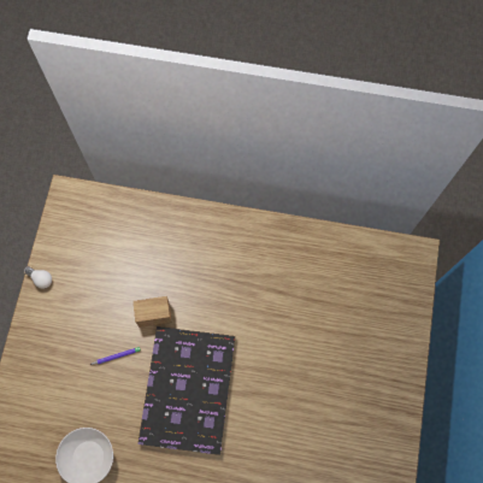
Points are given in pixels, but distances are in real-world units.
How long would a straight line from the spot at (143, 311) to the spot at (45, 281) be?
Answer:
about 8 in
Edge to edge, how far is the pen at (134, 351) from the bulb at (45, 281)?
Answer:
about 7 in
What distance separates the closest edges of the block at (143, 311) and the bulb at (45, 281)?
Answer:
about 7 in
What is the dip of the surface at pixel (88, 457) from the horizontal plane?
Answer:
about 0°
